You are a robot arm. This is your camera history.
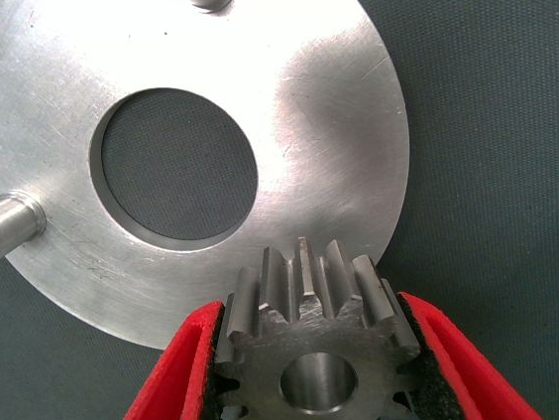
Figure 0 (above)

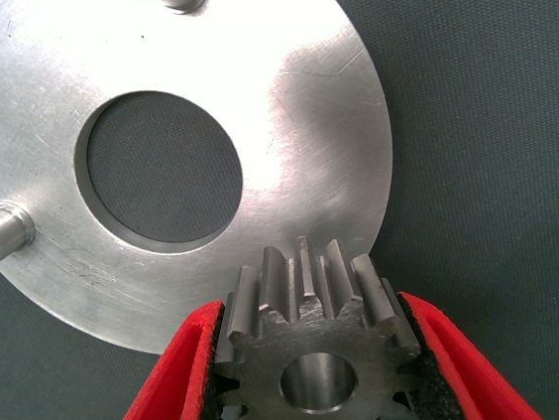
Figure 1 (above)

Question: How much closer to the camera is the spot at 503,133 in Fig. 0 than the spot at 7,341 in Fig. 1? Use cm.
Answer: 3.5 centimetres

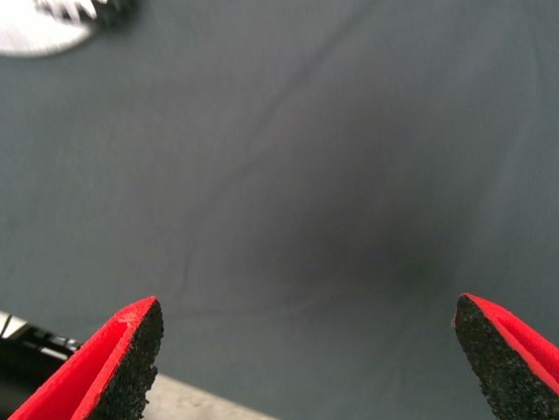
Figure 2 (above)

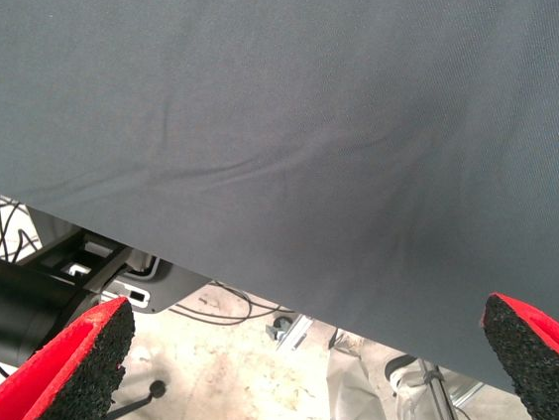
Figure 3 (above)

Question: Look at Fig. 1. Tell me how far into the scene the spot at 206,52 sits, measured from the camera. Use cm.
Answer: around 9.9 centimetres

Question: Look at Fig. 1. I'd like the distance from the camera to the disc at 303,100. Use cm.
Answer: around 10.3 centimetres

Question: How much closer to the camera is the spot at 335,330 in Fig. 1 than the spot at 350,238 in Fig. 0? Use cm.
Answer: 4.4 centimetres

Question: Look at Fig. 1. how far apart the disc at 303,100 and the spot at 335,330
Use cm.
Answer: around 6.0 centimetres

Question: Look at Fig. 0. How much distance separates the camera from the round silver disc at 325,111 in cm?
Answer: around 10.4 centimetres

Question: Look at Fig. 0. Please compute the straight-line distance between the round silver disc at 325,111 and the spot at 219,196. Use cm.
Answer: around 4.2 centimetres

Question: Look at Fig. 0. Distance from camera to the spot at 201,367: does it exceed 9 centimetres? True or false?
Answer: false

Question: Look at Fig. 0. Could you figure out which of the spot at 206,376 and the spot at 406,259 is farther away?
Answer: the spot at 406,259

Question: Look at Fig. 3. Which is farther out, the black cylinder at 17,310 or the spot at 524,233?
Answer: the black cylinder at 17,310

